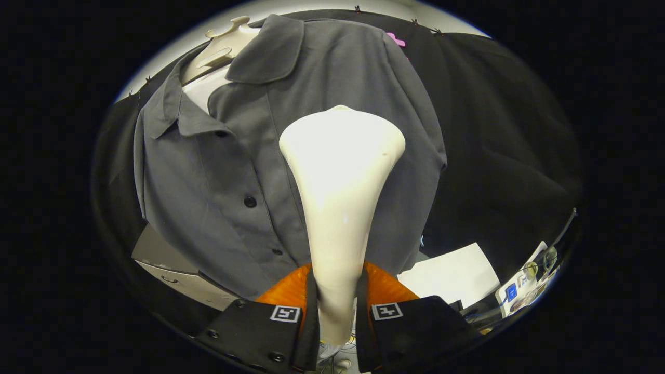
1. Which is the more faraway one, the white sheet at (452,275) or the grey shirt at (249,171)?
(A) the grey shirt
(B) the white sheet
B
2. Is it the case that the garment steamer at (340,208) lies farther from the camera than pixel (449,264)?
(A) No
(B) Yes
A
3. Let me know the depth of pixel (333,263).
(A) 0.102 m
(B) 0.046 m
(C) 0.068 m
A
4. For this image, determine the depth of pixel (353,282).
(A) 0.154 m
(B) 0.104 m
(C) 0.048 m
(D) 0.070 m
B
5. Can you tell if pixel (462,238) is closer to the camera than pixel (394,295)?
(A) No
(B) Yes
A
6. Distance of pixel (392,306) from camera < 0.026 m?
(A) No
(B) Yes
A
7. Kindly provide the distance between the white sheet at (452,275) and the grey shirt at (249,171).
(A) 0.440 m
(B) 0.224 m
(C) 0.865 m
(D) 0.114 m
C
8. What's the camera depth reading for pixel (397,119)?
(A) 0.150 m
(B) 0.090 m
A
